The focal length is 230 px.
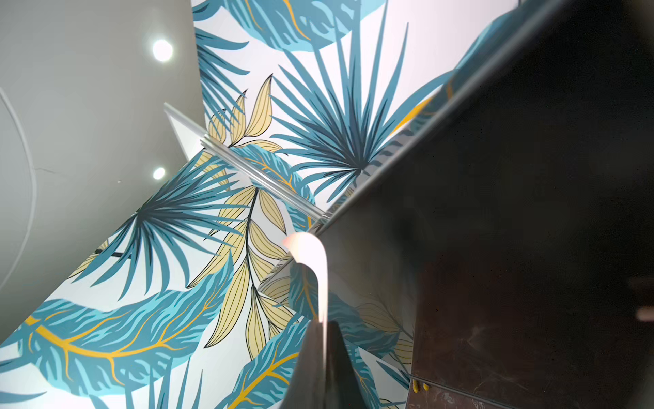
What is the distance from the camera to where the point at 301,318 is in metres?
0.704

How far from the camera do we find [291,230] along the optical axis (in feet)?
2.615

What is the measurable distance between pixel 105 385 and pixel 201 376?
198mm

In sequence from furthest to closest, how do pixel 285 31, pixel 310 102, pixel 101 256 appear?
pixel 101 256, pixel 310 102, pixel 285 31

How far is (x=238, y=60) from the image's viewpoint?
517 millimetres

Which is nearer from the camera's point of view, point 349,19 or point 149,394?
point 349,19

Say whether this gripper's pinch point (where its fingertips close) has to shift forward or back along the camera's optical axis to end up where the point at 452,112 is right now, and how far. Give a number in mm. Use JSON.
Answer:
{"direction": "back", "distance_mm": 39}

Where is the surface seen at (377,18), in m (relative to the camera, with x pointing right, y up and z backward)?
(0.085, 0.256, -0.346)

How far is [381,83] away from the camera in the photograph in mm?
413

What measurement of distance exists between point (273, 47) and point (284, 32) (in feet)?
0.135

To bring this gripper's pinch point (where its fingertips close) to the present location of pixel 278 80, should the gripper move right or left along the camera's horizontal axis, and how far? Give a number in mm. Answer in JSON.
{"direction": "left", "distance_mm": 97}

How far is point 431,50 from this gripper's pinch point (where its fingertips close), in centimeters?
39.6

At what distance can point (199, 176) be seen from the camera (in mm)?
759

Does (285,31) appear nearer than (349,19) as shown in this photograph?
No

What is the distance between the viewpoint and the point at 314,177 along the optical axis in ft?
2.326

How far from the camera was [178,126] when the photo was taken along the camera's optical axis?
101.5 cm

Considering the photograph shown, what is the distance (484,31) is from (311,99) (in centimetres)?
31.5

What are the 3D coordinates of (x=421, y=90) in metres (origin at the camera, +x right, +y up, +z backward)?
(0.171, 0.175, -0.391)

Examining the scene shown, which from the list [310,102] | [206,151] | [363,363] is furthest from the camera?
[206,151]

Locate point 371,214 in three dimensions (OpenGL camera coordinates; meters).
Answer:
(0.022, -0.005, -0.102)

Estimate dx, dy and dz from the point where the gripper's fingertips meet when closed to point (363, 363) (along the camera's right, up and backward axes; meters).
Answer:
(0.130, -0.424, -0.621)

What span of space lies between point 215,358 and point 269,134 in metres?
0.580

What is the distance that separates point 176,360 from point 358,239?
690 mm

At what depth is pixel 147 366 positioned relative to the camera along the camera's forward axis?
21.74 inches

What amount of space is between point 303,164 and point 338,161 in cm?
12.5

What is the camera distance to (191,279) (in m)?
0.645

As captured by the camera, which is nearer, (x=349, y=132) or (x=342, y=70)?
(x=342, y=70)
